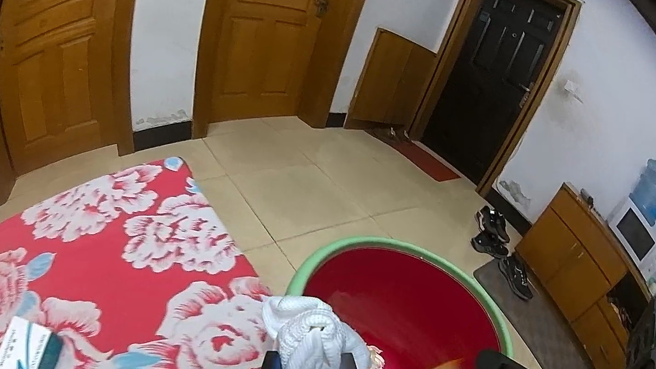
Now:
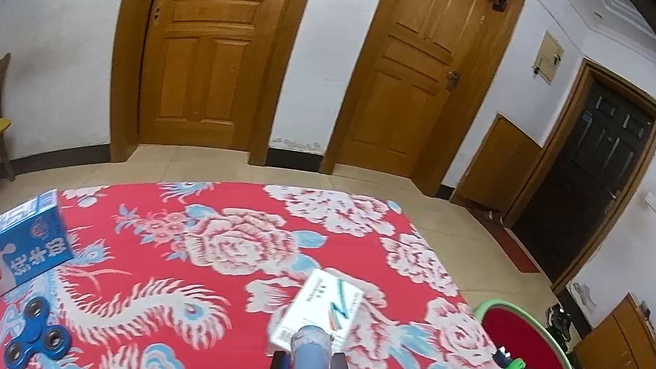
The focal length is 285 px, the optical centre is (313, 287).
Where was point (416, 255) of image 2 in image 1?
[176, 224]
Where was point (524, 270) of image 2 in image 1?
[442, 179]
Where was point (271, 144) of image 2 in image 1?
[134, 128]
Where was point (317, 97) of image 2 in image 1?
[169, 64]
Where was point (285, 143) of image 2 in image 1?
[149, 121]
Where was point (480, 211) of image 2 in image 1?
[381, 129]
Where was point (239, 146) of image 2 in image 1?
[108, 140]
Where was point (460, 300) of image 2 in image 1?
[239, 273]
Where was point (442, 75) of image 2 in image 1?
[309, 4]
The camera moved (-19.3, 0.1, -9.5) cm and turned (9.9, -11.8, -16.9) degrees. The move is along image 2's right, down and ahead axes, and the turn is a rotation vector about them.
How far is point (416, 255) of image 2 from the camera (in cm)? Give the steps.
Match in image 1: (176, 224)
Lens distortion: too large to triangulate
Depth ≈ 35.4 cm
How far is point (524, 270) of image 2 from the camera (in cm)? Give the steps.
Match in image 1: (442, 179)
Lens distortion: too large to triangulate
Depth ≈ 176.0 cm
